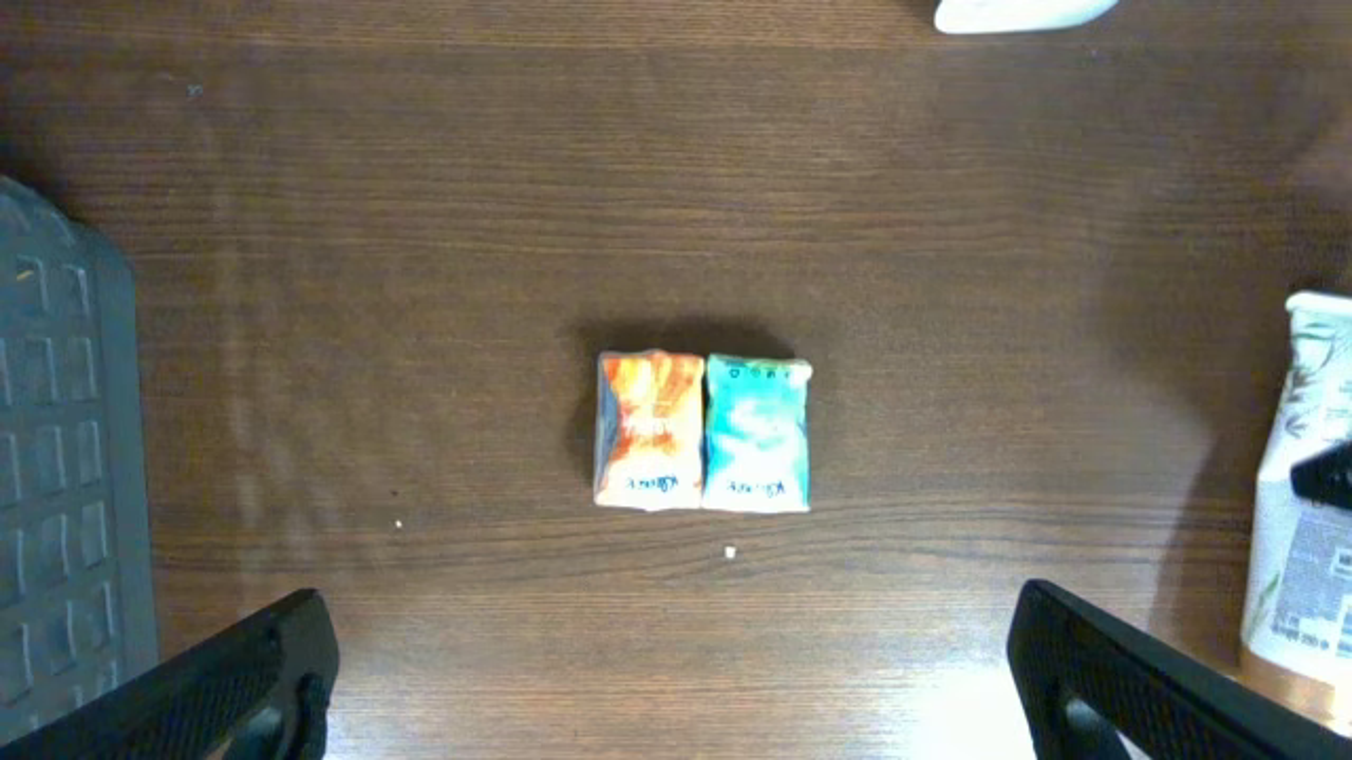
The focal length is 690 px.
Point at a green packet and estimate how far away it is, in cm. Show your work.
Pixel: (757, 387)
Endpoints: (754, 512), (760, 360)
Apparent size = sqrt((760 - 754)**2 + (512 - 360)**2) = 152 px
Physical size ~ 7.3 cm
Depth = focal length * physical size / apparent size = 690 * 7.3 / 152 = 33.1 cm
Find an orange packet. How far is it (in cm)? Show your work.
Pixel: (649, 404)
Endpoints: (647, 509), (650, 351)
Apparent size = sqrt((650 - 647)**2 + (509 - 351)**2) = 158 px
Physical size ~ 7.7 cm
Depth = focal length * physical size / apparent size = 690 * 7.7 / 158 = 33.6 cm
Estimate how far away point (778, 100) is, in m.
0.351
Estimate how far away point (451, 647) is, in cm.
35.9
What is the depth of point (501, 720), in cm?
36.1
